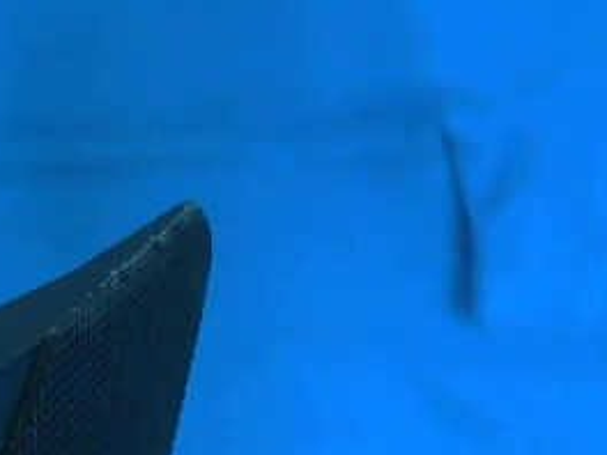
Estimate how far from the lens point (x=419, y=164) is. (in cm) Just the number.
32.4

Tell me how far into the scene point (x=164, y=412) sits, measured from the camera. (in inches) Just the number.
5.3

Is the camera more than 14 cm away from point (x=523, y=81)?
Yep

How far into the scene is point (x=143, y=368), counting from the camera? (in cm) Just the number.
12.2

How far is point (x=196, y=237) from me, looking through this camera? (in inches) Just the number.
5.9

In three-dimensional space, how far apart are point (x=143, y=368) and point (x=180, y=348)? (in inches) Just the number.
0.8

